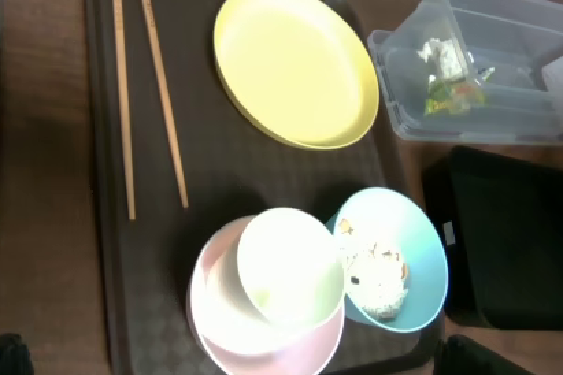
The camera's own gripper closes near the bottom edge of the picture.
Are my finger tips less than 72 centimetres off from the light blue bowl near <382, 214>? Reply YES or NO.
YES
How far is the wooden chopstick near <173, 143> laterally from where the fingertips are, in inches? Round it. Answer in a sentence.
Laterally, the wooden chopstick near <173, 143> lies away from the gripper tips by 2 inches left.
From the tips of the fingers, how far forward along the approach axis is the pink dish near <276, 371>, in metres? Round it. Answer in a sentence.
The forward distance from the fingertips along the gripper's axis to the pink dish near <276, 371> is 0.15 metres.
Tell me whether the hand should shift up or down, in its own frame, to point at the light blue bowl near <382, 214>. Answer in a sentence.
In the gripper frame, pointing straight at the light blue bowl near <382, 214> requires the gripper to move down.
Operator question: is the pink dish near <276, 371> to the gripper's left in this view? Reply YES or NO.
NO
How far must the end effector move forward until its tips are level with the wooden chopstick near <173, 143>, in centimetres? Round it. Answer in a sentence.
The wooden chopstick near <173, 143> lies ahead of the gripper tips, along the gripper axis, by 28 centimetres.
